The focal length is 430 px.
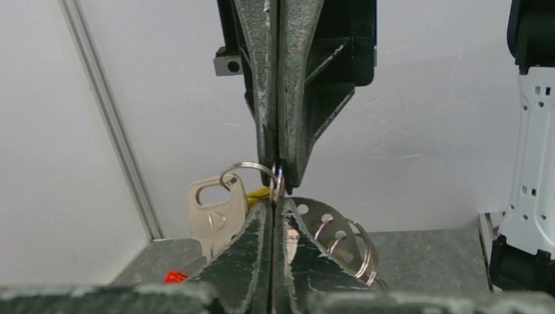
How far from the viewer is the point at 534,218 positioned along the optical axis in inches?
17.48

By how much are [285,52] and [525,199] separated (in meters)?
0.41

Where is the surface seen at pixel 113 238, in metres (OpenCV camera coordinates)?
(-0.357, 0.178, 0.939)

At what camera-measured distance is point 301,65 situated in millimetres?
146

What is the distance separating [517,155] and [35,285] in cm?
78.1

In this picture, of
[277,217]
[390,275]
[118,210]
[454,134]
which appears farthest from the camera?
[118,210]

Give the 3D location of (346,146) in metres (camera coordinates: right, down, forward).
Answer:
(0.133, -0.021, 0.825)

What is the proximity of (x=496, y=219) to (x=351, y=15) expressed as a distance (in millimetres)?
712

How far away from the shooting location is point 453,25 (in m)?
0.69

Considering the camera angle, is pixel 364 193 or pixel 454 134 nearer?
pixel 454 134

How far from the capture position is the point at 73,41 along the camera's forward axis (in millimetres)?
883

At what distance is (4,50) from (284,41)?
77.6 cm

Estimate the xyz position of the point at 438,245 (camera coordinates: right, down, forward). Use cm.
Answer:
(28.2, 15.5, 75.0)

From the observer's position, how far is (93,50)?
0.90 metres

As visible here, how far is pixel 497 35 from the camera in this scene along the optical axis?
2.212 feet

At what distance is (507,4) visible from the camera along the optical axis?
654 mm

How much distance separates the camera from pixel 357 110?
0.79m

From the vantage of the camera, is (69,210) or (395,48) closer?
(395,48)

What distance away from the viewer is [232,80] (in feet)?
2.77

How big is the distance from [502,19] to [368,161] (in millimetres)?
327

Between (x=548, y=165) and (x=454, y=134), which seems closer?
(x=548, y=165)

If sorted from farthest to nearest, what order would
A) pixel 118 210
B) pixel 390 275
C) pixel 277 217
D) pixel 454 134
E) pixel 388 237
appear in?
pixel 118 210
pixel 388 237
pixel 454 134
pixel 390 275
pixel 277 217

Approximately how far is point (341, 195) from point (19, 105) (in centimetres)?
62.1
